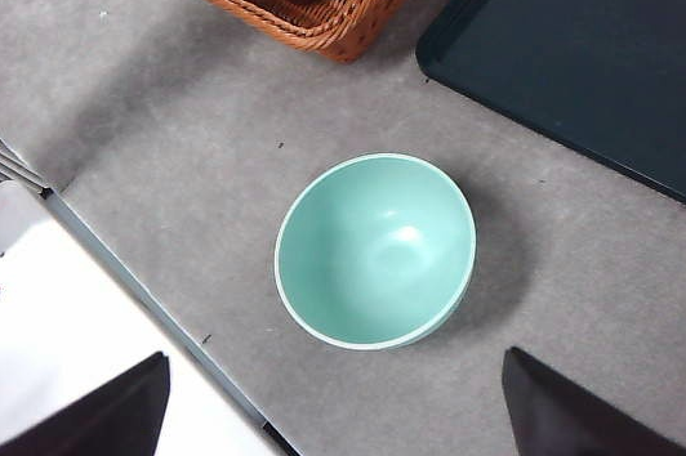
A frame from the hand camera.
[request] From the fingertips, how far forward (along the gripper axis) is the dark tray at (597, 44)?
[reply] Approximately 0.301 m
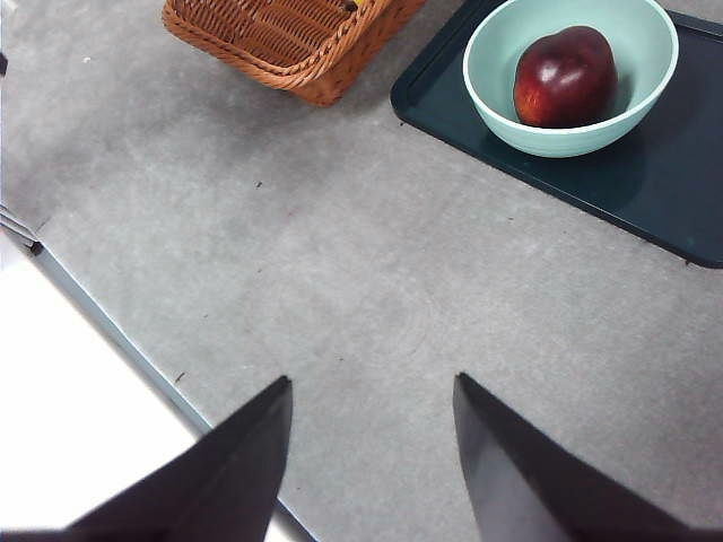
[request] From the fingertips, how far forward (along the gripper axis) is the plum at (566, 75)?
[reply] Approximately 0.216 m
